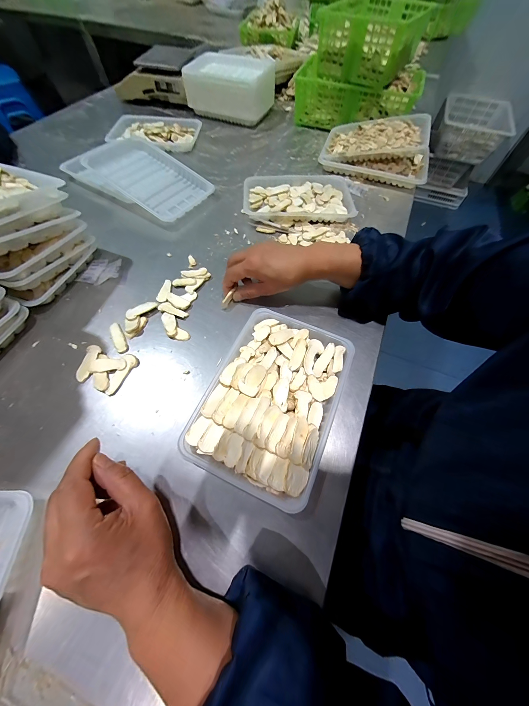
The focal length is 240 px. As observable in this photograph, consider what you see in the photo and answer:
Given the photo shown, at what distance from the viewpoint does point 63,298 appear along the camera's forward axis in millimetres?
408

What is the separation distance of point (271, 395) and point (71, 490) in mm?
210

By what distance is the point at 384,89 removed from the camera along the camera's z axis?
62.6cm

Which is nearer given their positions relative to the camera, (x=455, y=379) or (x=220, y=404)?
(x=220, y=404)

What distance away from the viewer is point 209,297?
41.3 centimetres

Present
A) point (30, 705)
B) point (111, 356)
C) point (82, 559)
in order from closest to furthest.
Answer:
1. point (82, 559)
2. point (30, 705)
3. point (111, 356)

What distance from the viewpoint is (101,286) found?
1.375ft

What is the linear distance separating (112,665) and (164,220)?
638mm

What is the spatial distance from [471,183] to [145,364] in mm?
2894

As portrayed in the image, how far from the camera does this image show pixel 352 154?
0.57m

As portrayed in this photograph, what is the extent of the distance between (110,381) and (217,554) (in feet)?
0.83

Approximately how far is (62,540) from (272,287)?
13.56 inches

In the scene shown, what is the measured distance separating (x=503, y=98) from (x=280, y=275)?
2610 millimetres

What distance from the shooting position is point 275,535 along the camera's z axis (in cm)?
26.0

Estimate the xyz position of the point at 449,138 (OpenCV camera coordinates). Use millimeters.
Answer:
(1210, -1402, 1554)

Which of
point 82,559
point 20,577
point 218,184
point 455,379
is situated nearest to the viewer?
point 82,559

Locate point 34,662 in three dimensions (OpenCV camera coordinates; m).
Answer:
(-0.206, 0.276, 0.213)

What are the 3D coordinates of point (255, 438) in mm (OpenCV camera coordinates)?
(-11, 99, 275)

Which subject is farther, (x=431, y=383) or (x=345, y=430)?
(x=431, y=383)

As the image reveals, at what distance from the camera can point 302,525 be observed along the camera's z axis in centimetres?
26.6

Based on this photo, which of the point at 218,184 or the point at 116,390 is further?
the point at 218,184

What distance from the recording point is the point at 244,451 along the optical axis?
10.70 inches

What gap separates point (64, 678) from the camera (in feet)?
0.69
